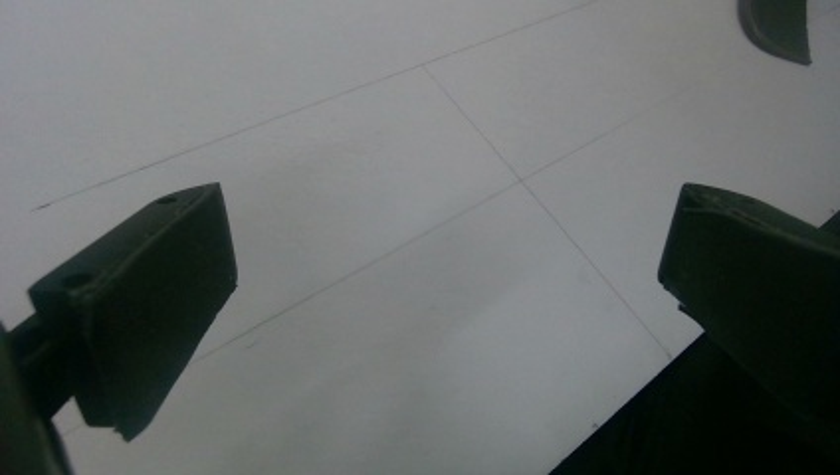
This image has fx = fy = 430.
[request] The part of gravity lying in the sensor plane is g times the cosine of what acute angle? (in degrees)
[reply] About 62 deg
